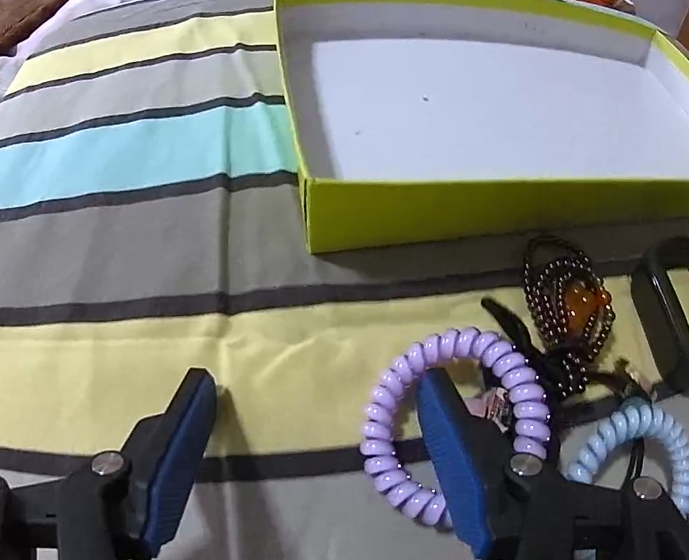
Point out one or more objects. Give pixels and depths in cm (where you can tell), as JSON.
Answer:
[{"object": "purple coil hair tie", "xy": [386, 414]}, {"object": "lime-green box", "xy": [536, 210], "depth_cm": 14.4}, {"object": "light blue coil tie", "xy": [671, 445]}]

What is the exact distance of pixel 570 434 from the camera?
0.120 metres

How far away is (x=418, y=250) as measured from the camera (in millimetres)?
150

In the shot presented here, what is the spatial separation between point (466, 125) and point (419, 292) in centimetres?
9.0

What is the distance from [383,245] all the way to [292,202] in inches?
1.45

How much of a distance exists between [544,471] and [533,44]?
26.3 centimetres

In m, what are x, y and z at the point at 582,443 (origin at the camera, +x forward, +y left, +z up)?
(0.118, -0.076, -0.052)

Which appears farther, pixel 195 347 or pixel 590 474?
pixel 195 347

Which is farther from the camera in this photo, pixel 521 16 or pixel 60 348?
pixel 521 16

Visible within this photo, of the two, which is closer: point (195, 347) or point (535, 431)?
point (535, 431)

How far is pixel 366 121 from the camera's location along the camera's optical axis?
7.06 inches

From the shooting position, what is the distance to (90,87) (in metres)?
0.195

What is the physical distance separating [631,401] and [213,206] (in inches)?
6.30

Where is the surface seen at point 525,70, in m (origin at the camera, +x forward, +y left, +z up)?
(0.215, -0.105, 0.118)

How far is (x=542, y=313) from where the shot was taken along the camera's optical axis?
0.133 m

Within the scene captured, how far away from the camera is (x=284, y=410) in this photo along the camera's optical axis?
4.72 inches

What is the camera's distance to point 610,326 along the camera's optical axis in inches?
5.10

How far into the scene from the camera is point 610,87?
8.70 inches
